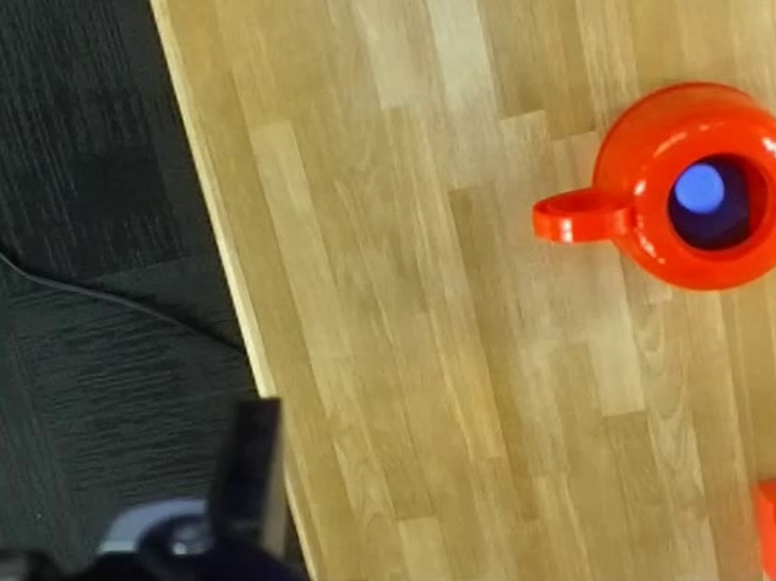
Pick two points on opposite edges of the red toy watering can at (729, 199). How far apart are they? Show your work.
Actual span ≈ 9.8 cm
Edge pixels: (698, 288), (762, 107)
Apparent span = sqrt((762 - 698)^2 + (288 - 107)^2) = 192 px
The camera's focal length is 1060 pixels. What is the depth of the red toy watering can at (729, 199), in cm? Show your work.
Depth = focal length * actual span / apparent span = 1060 * 9.8 / 192 = 54.1 cm
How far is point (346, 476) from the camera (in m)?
0.698
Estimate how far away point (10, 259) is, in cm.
146.3
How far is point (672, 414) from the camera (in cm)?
67.4
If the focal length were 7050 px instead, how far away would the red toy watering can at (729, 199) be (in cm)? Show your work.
Depth = focal length * actual span / apparent span = 7050 * 9.8 / 192 = 359.8 cm
